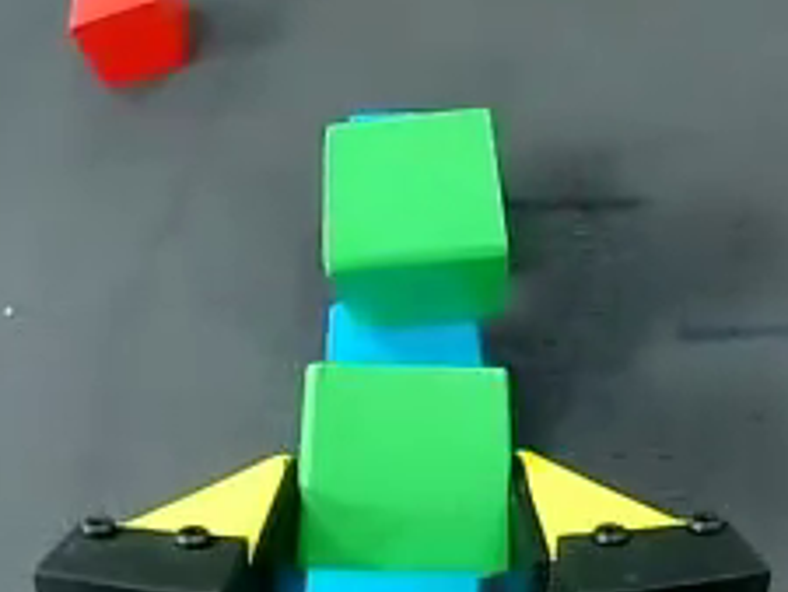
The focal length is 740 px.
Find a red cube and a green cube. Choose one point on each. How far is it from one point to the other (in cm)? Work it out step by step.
Red cube: at (131, 12), depth ≈ 20.7 cm
Green cube: at (401, 457), depth ≈ 9.8 cm
Gap across the image ≈ 12.6 cm
Depth gap = 20.7 − 9.8 = 10.9 cm
Total distance = √(gap across the image² + depth gap²) = √(12.6² + 10.9²) = 16.7 cm
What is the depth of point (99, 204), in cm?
20.1
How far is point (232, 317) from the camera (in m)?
0.18
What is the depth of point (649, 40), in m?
0.21
